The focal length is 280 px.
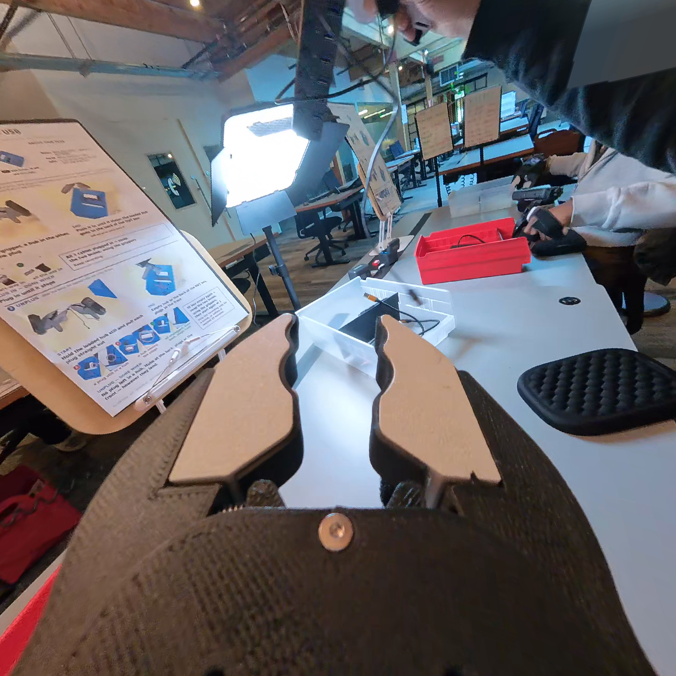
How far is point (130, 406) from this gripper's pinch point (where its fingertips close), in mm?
423

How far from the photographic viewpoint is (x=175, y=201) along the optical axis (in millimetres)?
4665

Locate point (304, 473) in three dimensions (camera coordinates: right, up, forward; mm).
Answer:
(-51, -205, 430)

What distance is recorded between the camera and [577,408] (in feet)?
1.218

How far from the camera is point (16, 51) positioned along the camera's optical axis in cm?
316.7

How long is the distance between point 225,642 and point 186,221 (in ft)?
19.021

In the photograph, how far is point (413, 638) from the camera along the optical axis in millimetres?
39

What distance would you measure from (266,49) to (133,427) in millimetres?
5987

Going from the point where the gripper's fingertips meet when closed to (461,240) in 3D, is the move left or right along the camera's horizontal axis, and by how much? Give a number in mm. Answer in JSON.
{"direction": "right", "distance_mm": 418}

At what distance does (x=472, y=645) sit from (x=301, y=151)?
82.6 cm

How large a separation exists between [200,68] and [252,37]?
971 millimetres

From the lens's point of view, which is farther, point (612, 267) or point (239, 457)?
point (612, 267)

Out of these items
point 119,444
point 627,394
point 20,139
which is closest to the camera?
point 627,394

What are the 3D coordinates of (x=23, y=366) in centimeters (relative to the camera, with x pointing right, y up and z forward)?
(-39.3, -3.6, 35.4)

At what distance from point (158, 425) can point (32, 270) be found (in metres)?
0.497

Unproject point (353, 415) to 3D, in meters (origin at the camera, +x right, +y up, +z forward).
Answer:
(0.027, -0.136, 0.498)

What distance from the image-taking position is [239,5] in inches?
164.11

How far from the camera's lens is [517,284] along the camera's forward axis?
0.703m

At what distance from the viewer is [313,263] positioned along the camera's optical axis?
3.949m

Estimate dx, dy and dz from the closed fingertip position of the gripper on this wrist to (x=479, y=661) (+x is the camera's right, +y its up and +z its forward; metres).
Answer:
(0.019, -0.052, -0.107)

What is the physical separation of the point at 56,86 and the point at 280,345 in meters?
5.612

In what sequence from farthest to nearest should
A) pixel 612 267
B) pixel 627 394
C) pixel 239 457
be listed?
pixel 612 267 > pixel 627 394 > pixel 239 457

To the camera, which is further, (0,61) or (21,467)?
(0,61)

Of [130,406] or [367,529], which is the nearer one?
[367,529]

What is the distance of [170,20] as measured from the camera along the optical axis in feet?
12.899

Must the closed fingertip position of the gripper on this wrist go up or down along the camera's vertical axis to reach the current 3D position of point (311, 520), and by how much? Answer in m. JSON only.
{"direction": "down", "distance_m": 0.042}

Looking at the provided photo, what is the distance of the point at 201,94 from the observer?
4.963m
